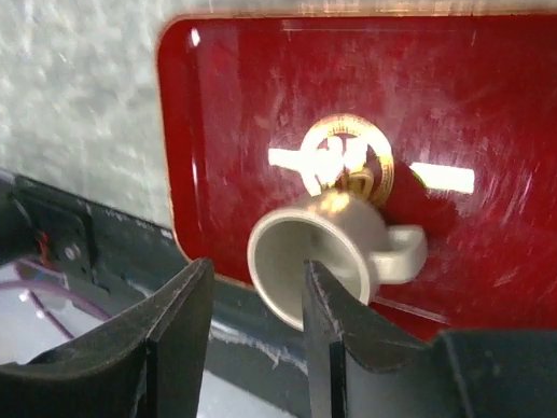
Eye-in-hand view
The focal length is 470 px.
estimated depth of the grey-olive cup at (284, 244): 26.1 centimetres
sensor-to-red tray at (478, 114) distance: 21.4 centimetres
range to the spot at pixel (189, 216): 32.9 centimetres
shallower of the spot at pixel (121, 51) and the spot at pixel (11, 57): the spot at pixel (121, 51)
